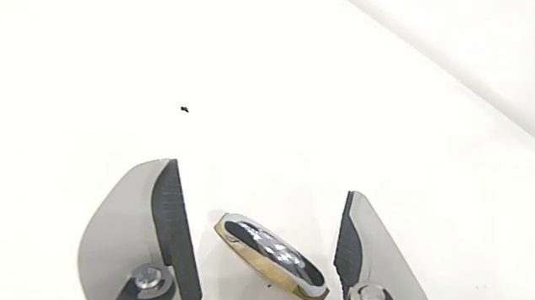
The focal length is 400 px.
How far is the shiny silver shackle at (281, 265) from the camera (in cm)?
13.9
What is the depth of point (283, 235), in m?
0.170
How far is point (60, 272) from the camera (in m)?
0.165
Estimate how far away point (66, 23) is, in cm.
18.8
